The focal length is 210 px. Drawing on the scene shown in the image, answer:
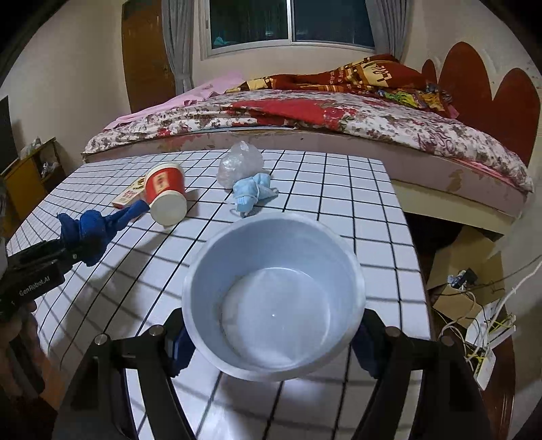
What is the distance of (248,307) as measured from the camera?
0.115 meters

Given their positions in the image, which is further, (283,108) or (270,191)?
(283,108)

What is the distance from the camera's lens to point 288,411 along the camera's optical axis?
0.104 m

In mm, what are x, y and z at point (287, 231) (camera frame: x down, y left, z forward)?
(-1, -8, 117)

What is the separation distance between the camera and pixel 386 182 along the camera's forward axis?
12.49 inches

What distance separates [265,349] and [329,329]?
0.036 metres

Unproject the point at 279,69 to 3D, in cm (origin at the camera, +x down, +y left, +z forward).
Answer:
(-146.1, -5.7, 144.3)

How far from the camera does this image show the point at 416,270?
18.2cm

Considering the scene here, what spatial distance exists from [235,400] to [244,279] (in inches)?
3.67

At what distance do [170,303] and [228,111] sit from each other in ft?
1.614

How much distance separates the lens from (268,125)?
0.473 metres

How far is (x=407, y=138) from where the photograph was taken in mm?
389

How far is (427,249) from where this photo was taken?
74.1cm

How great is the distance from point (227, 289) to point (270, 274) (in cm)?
2.8

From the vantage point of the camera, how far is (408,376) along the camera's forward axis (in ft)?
0.151

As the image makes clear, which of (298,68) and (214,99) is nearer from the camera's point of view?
(214,99)

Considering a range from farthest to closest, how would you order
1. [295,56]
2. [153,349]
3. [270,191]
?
[295,56]
[270,191]
[153,349]
